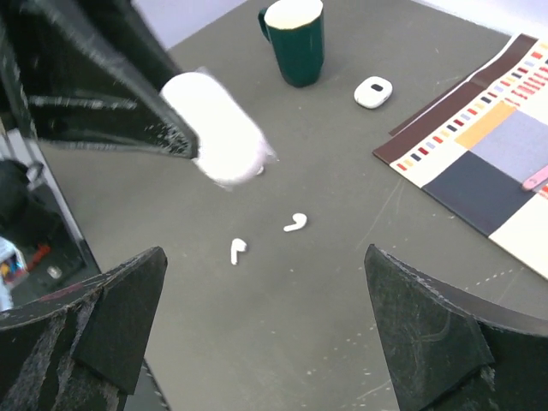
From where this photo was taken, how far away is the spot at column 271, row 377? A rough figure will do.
34 centimetres

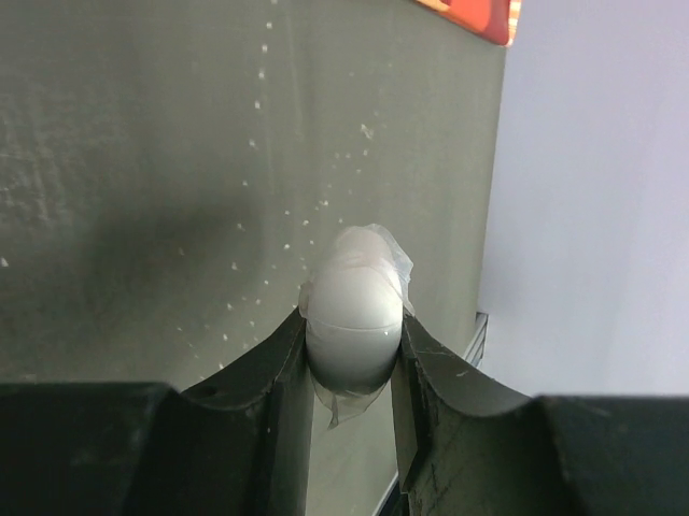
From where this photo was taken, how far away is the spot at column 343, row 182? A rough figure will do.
21 centimetres

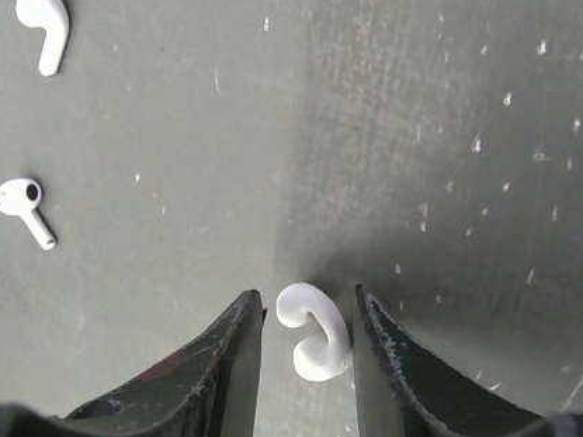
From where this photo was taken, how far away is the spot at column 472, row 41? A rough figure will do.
11 centimetres

